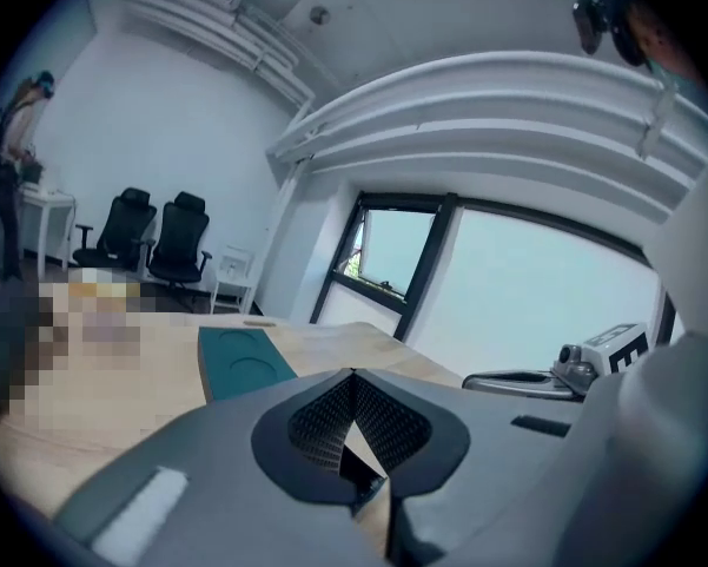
Operator: Depth reading at point [456, 345]?
Robot: about 105.2 cm
Operator: Work out how far point [288, 343] is from the camera's viewpoint.
Robot: about 52.7 cm
Operator: So which is further, point [358, 311] or point [321, 317]?
Robot: point [321, 317]
Operator: What is the Euclidean distance between point [439, 350] and point [288, 343]?
Robot: about 103.1 cm
Operator: What is the distance between the camera and point [439, 350]?
Robot: about 111.4 cm
Operator: Does point [291, 268] appear closer to the camera than point [483, 301] in this picture? Yes or no?
Robot: no
